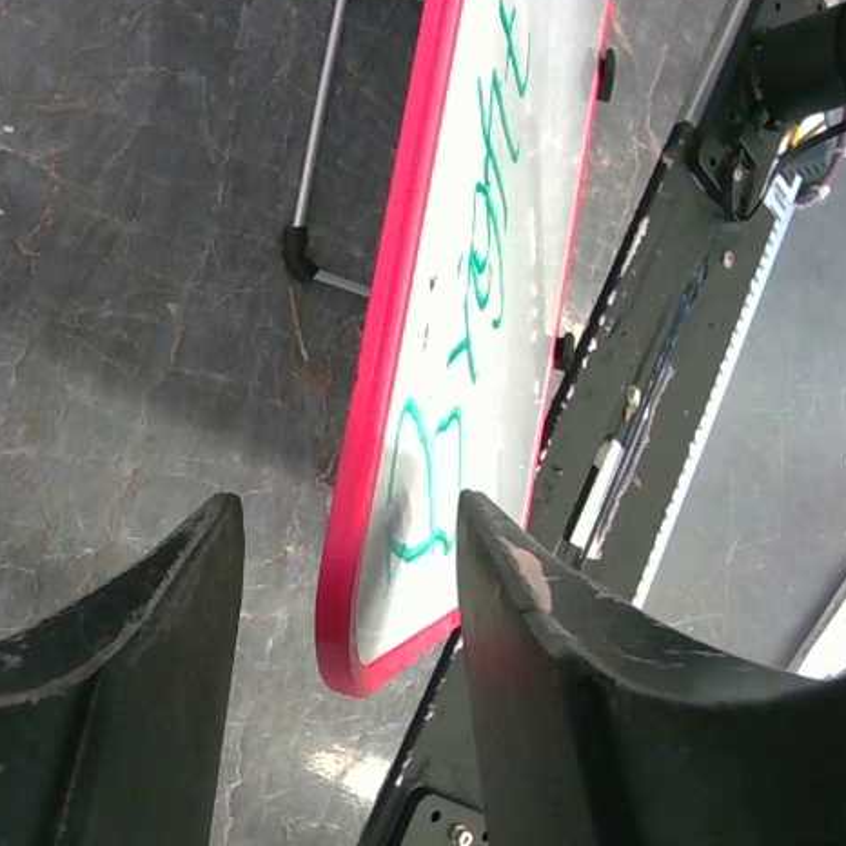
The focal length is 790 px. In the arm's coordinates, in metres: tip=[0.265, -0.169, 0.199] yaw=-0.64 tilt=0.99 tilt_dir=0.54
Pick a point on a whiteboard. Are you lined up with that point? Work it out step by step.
Whiteboard: at (465, 309)
Going straight down, the gripper lands at: (347, 510)
Error right in the image ≈ 0.039 m
Error up in the image ≈ 0.043 m
Image right, in the arm's axes = (cos(yaw), sin(yaw)) = (cos(-0.64), sin(-0.64)) = (0.802, -0.597)
Image up, in the arm's axes = (-sin(yaw), cos(yaw)) = (0.597, 0.802)
Move = error right × image right + error up × image up = 0.039 × (0.802, -0.597) + 0.043 × (0.597, 0.802) = (0.057, 0.011) m
Goal = tip + move = (0.265, -0.169) + (0.057, 0.011) = (0.322, -0.158) m
Length of the move = √(0.057² + 0.011²) = 0.058 m
Lined up (within 0.02 m)? 0.058 ≥ 0.02, so no
